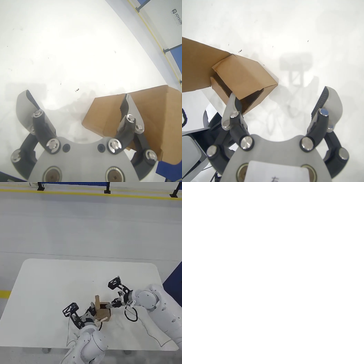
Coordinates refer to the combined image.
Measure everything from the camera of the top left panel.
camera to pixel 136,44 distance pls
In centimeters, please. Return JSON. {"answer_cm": 39.1}
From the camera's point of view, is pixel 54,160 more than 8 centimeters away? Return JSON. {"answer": false}
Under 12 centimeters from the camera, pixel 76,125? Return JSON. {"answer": false}
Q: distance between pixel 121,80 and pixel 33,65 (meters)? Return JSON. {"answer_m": 0.267}
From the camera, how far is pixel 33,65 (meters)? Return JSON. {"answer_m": 0.162}
